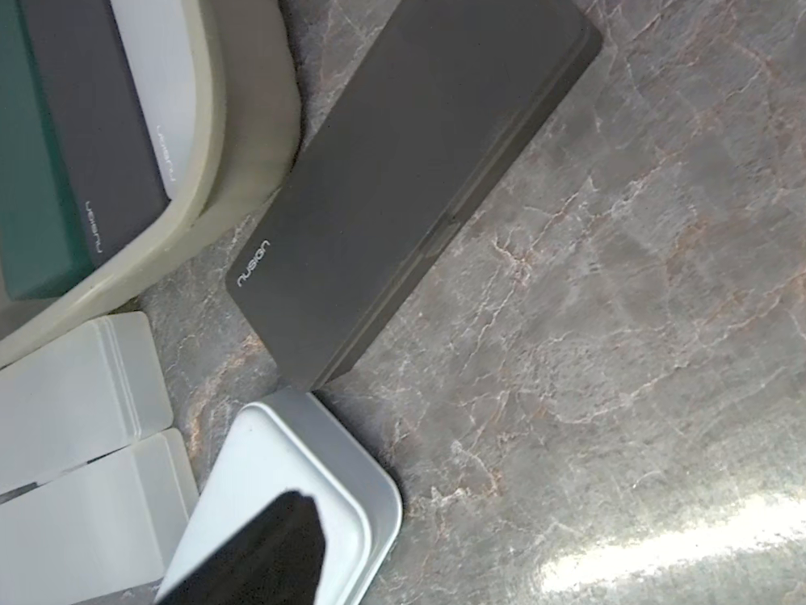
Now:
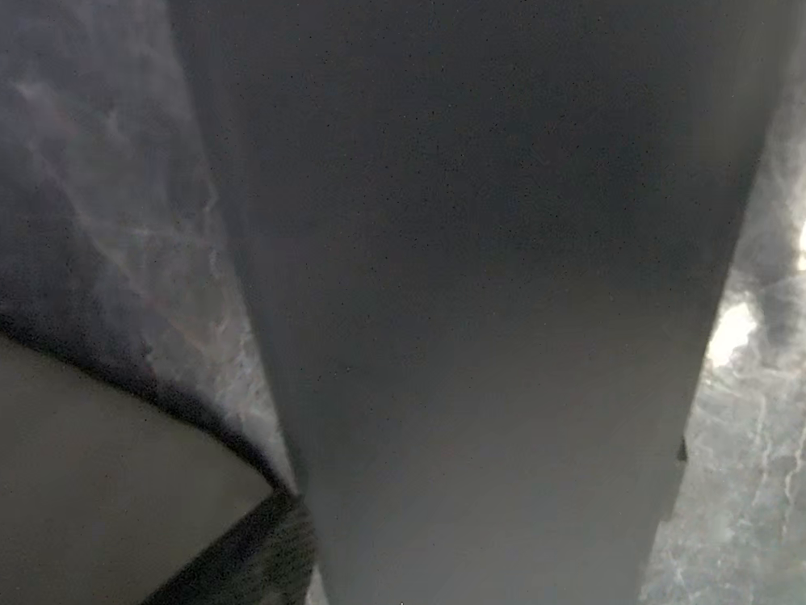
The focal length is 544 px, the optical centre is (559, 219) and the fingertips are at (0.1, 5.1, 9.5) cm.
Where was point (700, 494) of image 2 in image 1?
[443, 311]
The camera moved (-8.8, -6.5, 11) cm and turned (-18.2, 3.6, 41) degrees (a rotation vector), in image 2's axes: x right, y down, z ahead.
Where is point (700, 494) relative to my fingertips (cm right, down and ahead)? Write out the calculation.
Match in image 1: (443, 311)
Lens distortion: small
Corrected for the turn = (443, 311) rotated by (18.2, -3.6, -41) degrees = (442, 216)
Shift in y = 216 − 494 = -278 px
Pixels from centre = 216 − 219 = -3 px
Depth = (focal length × move down − pixels from centre × move ahead) / shift = (544 × (-6.5) − (-3) × 11) / (-278) = (-3536 − (-33)) / (-278) = -3503 / (-278) = 12.6 cm
Right of the camera ≈ 3.3 cm
Down from the camera ≈ 6.0 cm
From the fingertips = (right, down, depth) − fingertips = (3.3, 6.0, 12.6) − (0.1, 5.1, 9.5) = (3.2, 0.9, 3.1) cm
Between the fingers? no
